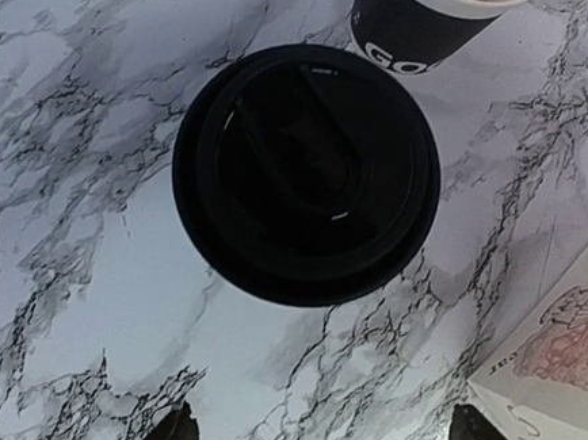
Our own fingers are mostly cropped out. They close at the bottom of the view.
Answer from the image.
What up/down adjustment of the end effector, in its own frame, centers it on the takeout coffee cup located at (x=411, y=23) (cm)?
In the gripper's frame, the vertical correction needed to align with the takeout coffee cup located at (x=411, y=23) is 7.6 centimetres up.
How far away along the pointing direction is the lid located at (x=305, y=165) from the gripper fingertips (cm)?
6.6 centimetres from the fingertips.
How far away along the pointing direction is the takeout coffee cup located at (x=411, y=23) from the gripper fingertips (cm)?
15.9 centimetres from the fingertips.
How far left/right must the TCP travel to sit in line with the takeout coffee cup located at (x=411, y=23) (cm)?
Roughly 4.3 centimetres right for the takeout coffee cup located at (x=411, y=23).
